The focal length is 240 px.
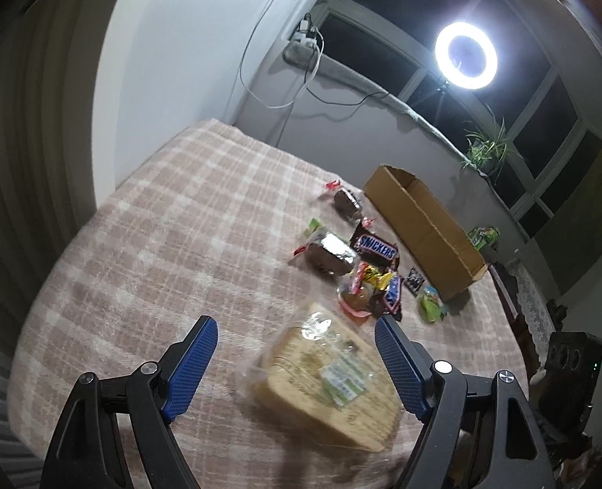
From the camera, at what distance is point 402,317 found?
234 millimetres

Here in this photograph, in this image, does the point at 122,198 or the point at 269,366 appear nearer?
the point at 269,366

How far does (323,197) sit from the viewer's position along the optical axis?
1.126 feet

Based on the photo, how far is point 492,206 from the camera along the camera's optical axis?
0.851 meters

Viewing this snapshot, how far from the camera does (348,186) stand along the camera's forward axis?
0.416m

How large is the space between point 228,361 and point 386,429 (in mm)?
120

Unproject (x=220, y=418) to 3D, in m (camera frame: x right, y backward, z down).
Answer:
(-0.048, -0.112, 0.104)

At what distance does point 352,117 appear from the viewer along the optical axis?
0.691 meters

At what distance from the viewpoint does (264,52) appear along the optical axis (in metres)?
0.498

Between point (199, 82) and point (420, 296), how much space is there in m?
0.439

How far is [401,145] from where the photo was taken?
737 mm

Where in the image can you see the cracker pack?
[325,378]

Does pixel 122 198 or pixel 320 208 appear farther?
pixel 320 208

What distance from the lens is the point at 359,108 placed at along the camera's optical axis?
0.670 metres

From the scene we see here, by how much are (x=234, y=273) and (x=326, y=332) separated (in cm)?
8.6

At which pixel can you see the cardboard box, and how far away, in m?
[428,228], 0.334 m

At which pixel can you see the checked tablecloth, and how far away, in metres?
(175,236), 0.183 metres

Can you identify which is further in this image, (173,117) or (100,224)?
(173,117)

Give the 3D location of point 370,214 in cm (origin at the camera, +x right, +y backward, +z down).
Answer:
(11.4, -38.3, -5.0)

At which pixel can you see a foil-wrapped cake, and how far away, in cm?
(329,252), 22.0 cm

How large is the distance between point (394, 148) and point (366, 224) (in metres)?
0.573
